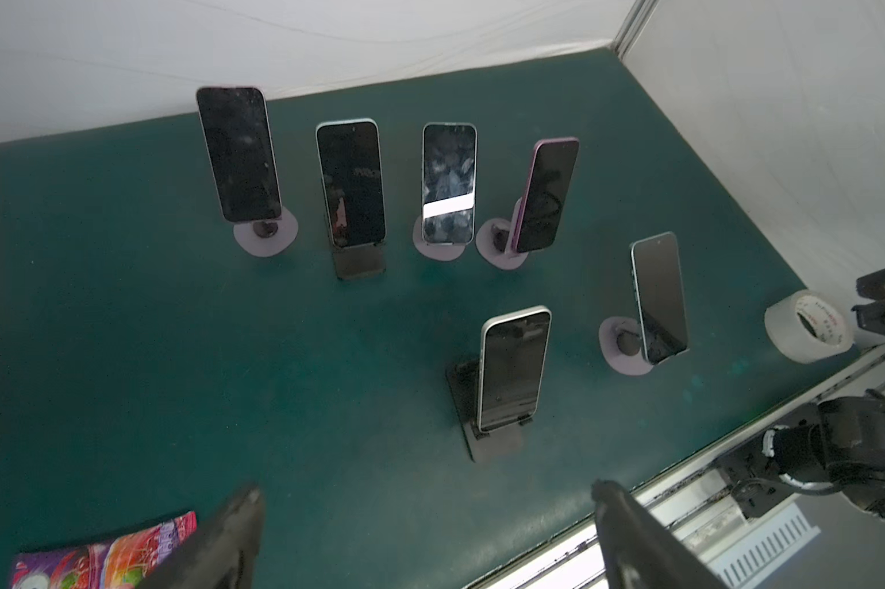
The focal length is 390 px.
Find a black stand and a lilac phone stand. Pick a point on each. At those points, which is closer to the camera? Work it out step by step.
Black stand: pixel (489, 445), depth ≈ 47.3 cm
Lilac phone stand: pixel (263, 237), depth ≈ 54.8 cm
Comparison: 47.3 < 54.8
Closer: black stand
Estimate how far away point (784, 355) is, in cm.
58.8
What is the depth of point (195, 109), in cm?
63.9
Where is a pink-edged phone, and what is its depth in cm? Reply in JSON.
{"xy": [535, 225], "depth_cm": 52.9}
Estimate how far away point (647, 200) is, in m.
0.68
